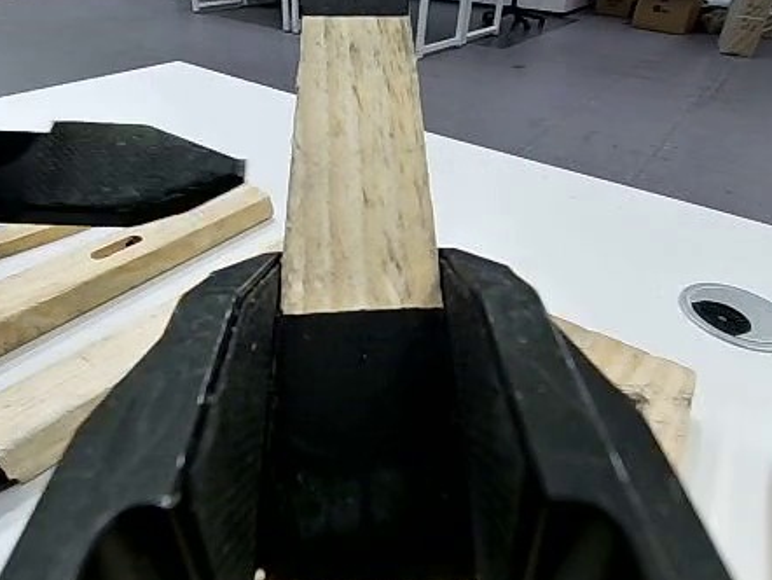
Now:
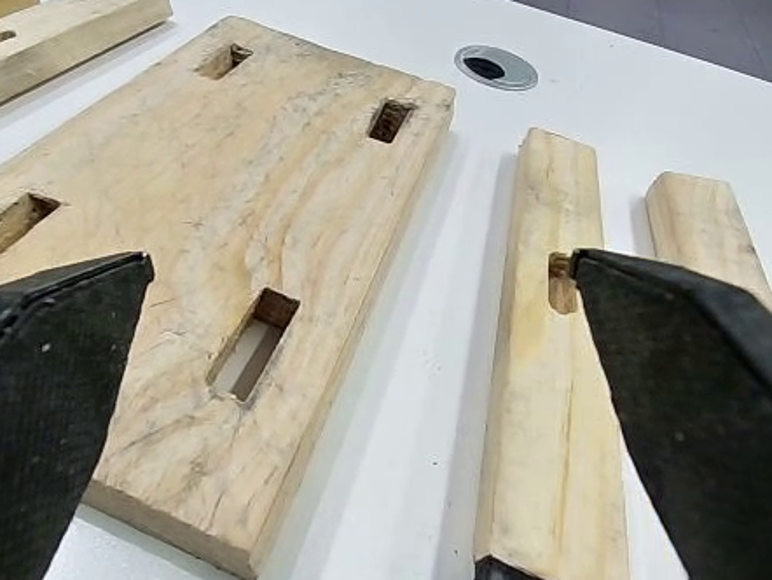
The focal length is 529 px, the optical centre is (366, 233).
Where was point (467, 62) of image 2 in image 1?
[696, 306]
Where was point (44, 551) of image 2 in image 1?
on the gripper
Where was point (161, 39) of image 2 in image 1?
hidden
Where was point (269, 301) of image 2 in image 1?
out of view
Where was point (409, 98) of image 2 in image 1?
[635, 385]
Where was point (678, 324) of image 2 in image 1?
on the gripper
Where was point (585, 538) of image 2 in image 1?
out of view
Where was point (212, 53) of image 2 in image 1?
hidden
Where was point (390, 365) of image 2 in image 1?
out of view
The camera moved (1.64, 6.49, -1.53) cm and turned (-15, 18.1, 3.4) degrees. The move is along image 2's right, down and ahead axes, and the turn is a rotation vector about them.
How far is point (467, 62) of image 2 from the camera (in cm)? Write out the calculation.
Match in image 1: (696, 306)
Lens distortion: small
Without the rotation = (696, 306) rotated by (15, -18.1, -3.4) degrees = (496, 153)
Shift in y = 153 − 62 = 91 px
Pixels from centre = 153 − 233 = -80 px
Depth = (focal length × move down − pixels from centre × move ahead) / shift = (529 × 6.49 − (-80) × (-1.53)) / 91 = (3433.21 − 122.4) / 91 = 3310.81 / 91 = 36.4 cm
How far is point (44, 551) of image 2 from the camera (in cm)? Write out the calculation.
Match in image 1: it moves with the camera, so can't triangulate
Estimated depth ≈ 6.8 cm
